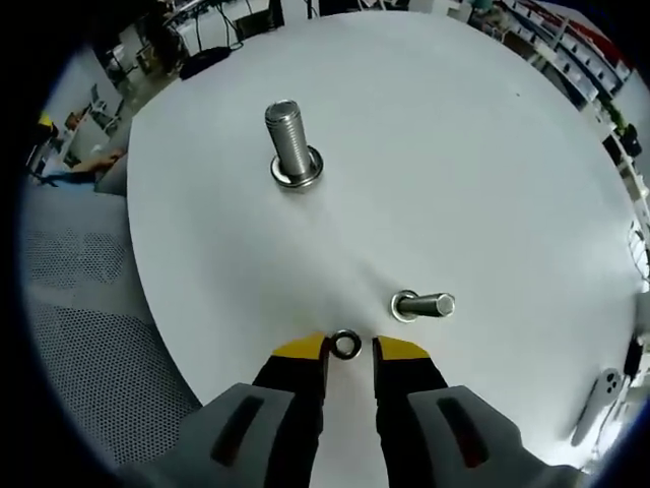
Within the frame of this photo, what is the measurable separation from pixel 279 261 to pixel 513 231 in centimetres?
19.5

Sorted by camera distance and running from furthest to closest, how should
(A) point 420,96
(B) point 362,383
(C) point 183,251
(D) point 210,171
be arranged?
(A) point 420,96, (D) point 210,171, (C) point 183,251, (B) point 362,383

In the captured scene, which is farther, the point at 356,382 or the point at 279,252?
the point at 279,252

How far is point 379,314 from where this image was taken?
0.425 ft

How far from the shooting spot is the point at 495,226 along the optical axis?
148 mm

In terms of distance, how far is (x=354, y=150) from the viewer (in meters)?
0.16

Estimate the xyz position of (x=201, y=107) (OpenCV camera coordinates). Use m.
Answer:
(-0.184, -0.180, 0.195)

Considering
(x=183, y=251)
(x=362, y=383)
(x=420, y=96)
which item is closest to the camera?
(x=362, y=383)

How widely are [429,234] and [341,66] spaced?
24.1cm

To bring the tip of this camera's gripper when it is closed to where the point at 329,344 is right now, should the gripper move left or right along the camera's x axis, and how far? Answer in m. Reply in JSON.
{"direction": "left", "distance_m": 0.019}

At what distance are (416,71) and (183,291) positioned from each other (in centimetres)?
36.4

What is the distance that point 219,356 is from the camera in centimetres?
11.9

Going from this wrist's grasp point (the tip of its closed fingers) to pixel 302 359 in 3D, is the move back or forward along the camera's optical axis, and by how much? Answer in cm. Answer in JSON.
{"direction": "back", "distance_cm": 4.6}

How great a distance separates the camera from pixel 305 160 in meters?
0.13

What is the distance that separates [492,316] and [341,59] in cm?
34.3

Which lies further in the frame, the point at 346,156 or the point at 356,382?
the point at 346,156

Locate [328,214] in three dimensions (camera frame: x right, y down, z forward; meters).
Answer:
(-0.009, -0.021, 0.149)

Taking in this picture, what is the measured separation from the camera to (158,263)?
13.7 centimetres

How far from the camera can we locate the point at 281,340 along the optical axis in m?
0.12

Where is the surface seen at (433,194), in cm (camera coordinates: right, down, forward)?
(7.1, -3.8, 15.4)

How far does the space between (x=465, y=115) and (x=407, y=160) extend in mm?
122

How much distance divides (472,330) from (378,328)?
2.81 inches

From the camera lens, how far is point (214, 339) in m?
0.12

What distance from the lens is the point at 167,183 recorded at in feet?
0.53

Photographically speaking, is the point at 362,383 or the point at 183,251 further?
the point at 183,251

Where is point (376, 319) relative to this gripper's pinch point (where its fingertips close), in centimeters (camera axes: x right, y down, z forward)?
(1.0, -0.8, 0.1)

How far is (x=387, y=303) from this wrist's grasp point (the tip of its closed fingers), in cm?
2.5
